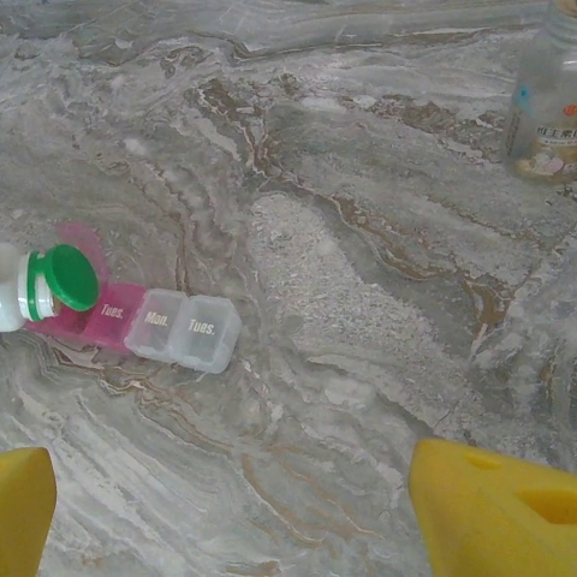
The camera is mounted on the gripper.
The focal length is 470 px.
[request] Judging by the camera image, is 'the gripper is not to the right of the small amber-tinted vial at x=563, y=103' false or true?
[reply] true
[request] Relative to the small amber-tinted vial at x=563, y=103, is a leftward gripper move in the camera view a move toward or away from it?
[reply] away from
